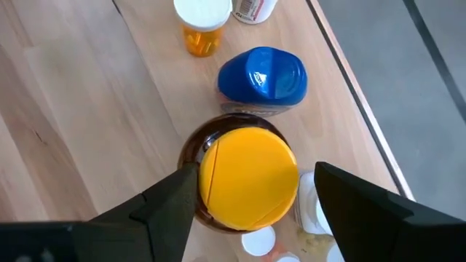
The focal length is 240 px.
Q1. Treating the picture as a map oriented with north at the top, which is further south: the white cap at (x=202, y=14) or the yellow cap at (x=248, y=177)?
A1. the yellow cap

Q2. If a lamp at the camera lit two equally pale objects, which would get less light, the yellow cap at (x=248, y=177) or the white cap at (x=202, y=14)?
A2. the white cap

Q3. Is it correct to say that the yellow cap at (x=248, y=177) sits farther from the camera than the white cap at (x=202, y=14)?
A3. no

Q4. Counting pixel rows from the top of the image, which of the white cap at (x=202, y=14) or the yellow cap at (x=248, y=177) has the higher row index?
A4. the yellow cap

